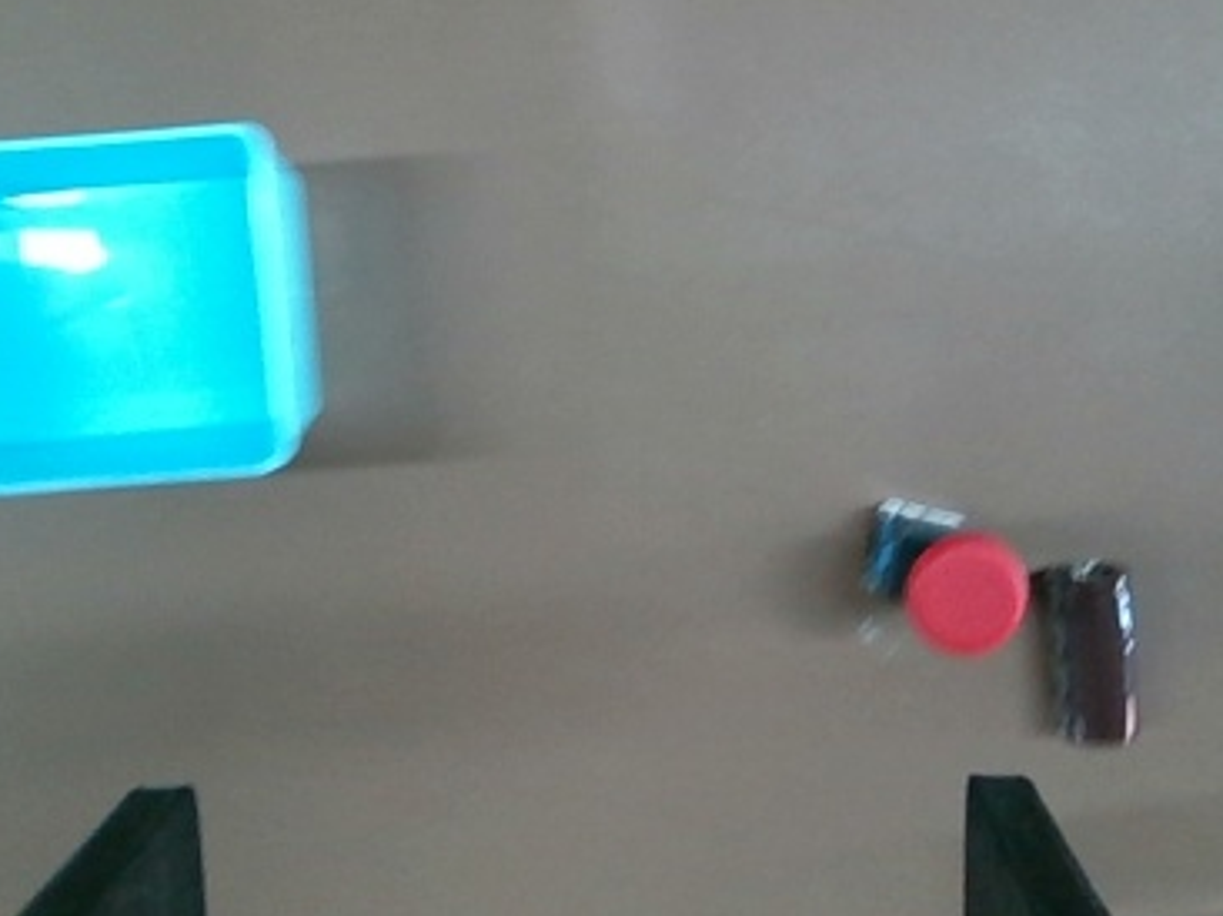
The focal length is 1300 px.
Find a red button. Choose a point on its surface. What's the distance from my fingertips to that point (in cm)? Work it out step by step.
Where the fingertips would meet: pixel (590, 811), depth ≈ 16.4 cm
Red button: pixel (970, 590), depth ≈ 40.6 cm
Forward = object depth - fingertip depth = 40.6 - 16.4 = 24.2 cm
Right of the fingertips ≈ 10.4 cm
Down from the fingertips ≈ 2.2 cm
Straight-line distance = sqrt(forward^2 + right^2 + down^2) = sqrt(24.2^2 + 10.4^2 + 2.2^2) = 26.4 cm
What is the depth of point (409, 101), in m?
0.47
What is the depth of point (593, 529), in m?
0.47
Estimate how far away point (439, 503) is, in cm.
47.2
